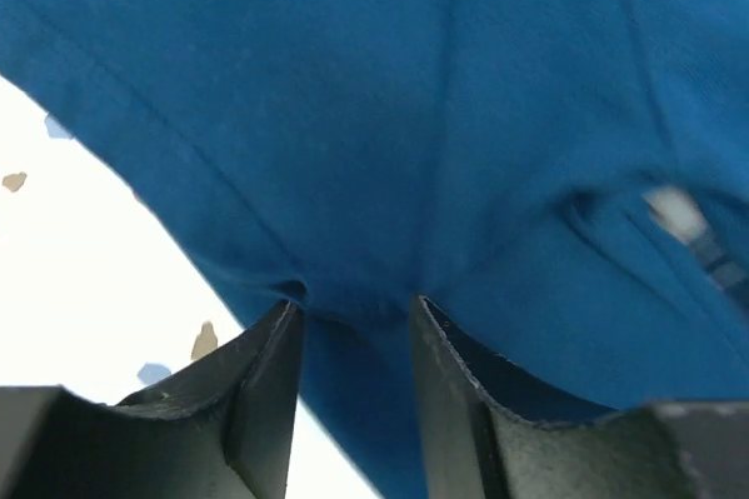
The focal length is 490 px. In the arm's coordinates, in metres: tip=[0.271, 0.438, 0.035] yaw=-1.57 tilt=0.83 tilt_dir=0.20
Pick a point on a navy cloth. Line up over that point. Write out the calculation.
Navy cloth: at (361, 128)
Going straight down, the gripper lands at: (359, 304)
Offset right in the image ≈ 0.002 m
Offset up in the image ≈ 0.054 m
Image right, in the arm's axes = (cos(yaw), sin(yaw)) = (cos(-1.57), sin(-1.57)) = (0.001, -1.000)
Image up, in the arm's axes = (-sin(yaw), cos(yaw)) = (1.000, 0.001)
Move = offset right · image right + offset up · image up = 0.002 · (0.001, -1.000) + 0.054 · (1.000, 0.001) = (0.054, -0.002) m
Target = tip + move = (0.271, 0.438) + (0.054, -0.002) = (0.325, 0.436) m
Distance to move = √(0.054² + (-0.002)²) = 0.054 m
Lined up already (within 0.02 m)? 0.054 ≥ 0.02, so no
